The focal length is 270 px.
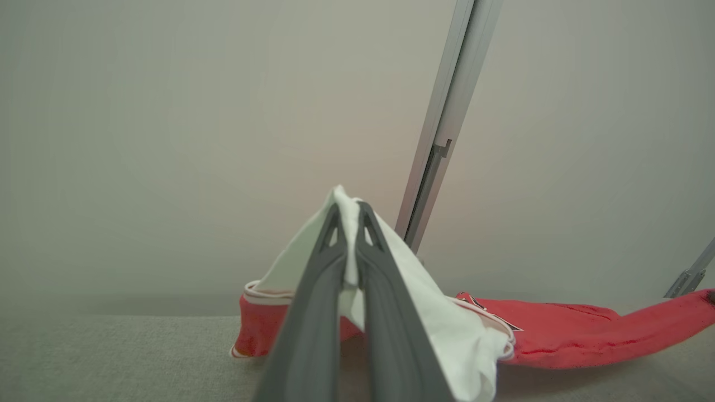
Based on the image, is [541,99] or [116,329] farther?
[541,99]

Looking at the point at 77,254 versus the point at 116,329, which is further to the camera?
the point at 77,254

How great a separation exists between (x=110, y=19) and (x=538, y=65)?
648mm

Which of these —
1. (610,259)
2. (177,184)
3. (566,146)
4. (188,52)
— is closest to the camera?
(188,52)

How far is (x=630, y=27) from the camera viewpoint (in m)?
0.462

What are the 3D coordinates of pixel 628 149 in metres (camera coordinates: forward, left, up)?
(0.573, -0.591, 0.091)

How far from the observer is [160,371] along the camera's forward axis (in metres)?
0.204

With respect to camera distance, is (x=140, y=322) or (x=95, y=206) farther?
(x=95, y=206)

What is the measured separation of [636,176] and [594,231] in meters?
0.157

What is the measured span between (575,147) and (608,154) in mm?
93

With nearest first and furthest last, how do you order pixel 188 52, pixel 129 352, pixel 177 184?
pixel 129 352 → pixel 188 52 → pixel 177 184

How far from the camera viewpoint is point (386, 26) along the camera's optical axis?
1.294 ft

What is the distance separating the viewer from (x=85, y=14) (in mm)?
319

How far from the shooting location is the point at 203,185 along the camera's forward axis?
1.445ft

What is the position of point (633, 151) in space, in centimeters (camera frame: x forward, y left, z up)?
(57.7, -60.8, 8.7)

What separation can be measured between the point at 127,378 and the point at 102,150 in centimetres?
35.0

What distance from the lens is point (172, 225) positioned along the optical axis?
18.04 inches

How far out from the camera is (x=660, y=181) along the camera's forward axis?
0.624 meters

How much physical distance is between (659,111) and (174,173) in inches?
37.34

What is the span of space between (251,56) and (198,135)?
0.144m

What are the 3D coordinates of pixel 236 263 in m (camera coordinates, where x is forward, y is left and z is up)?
(0.513, 0.231, -0.138)

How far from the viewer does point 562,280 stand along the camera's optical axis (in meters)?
0.711

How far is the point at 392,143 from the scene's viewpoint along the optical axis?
47.3cm
